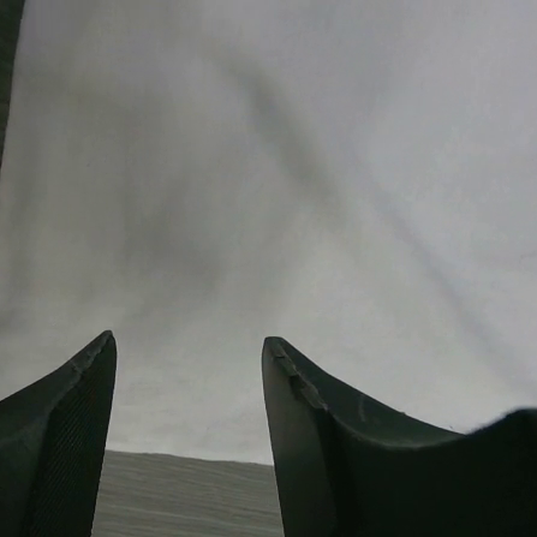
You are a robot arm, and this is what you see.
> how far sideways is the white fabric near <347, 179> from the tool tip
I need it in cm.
right 5.5 cm
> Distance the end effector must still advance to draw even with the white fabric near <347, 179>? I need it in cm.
~5.5 cm
